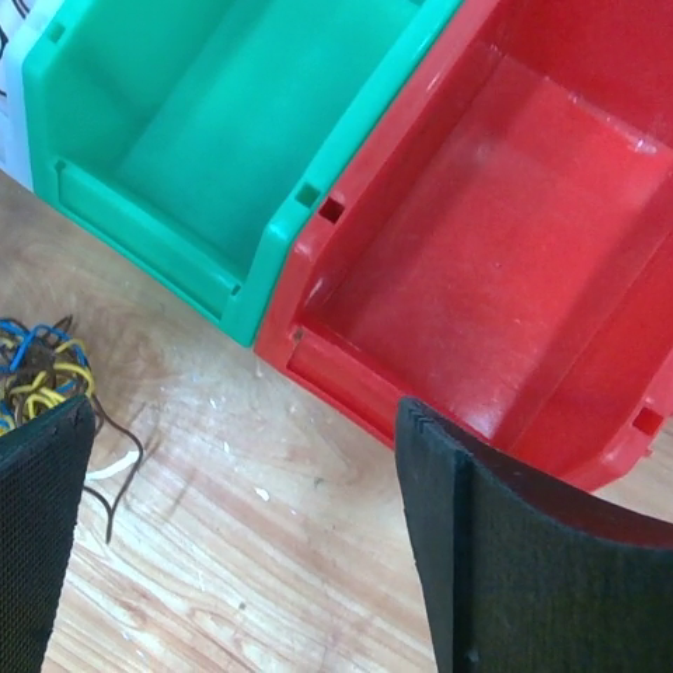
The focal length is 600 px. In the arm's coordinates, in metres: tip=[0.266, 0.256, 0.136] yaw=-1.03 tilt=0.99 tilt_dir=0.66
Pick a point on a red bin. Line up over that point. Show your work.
Red bin: at (614, 143)
Going straight down, the gripper lands at: (304, 407)
Offset right in the picture: about 0.133 m
Offset up in the picture: about 0.110 m
Picture right, in the arm's axes = (cos(yaw), sin(yaw)) = (cos(-1.03), sin(-1.03)) = (0.515, -0.857)
Picture up, in the arm's axes = (-sin(yaw), cos(yaw)) = (0.857, 0.515)
Move = offset right * picture right + offset up * picture up = 0.133 * (0.515, -0.857) + 0.110 * (0.857, 0.515) = (0.163, -0.057) m
Target = tip + move = (0.266, 0.256) + (0.163, -0.057) = (0.429, 0.199) m
Distance to move = sqrt(0.163^2 + (-0.057)^2) = 0.173 m
Lined up before moving (within 0.02 m)? 0.173 >= 0.02, so no
